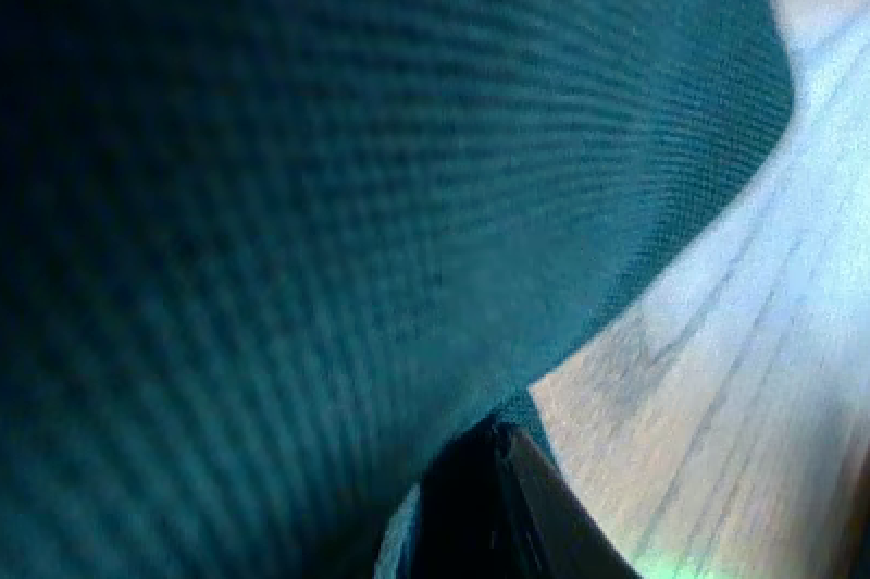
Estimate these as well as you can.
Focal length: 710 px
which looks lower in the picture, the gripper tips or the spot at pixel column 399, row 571 The spot at pixel column 399, row 571.
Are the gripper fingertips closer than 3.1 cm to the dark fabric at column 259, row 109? No.
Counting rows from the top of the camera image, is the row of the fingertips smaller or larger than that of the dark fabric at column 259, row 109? Larger.
